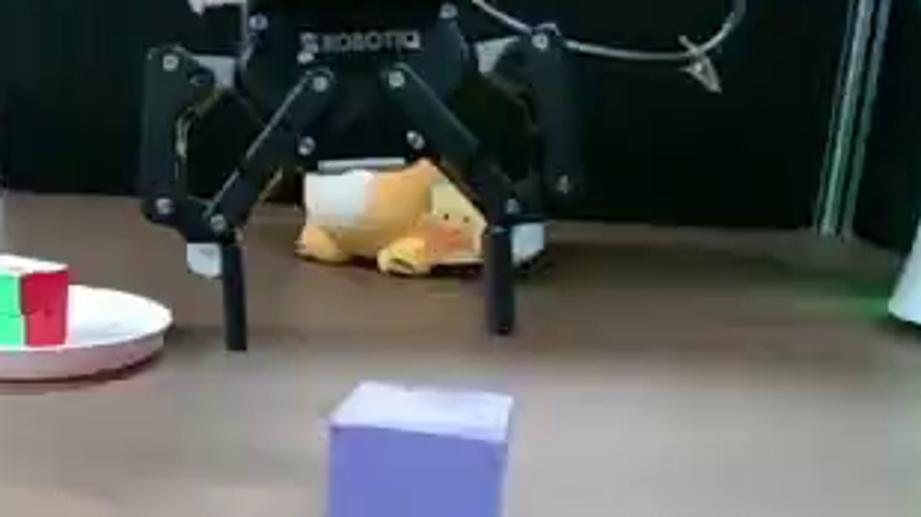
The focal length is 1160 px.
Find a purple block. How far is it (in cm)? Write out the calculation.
Position in the image: (420, 453)
Edge pixels: (330, 482), (499, 499)
Size in the image = sqrt((499 - 330)^2 + (499 - 482)^2) = 170 px
Actual size ≈ 5.9 cm
Distance = focal length * actual size / size in the image = 1160 * 5.9 / 170 = 40.3 cm
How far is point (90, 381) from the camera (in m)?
0.65
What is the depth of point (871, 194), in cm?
148.6
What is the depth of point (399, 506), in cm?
40.2
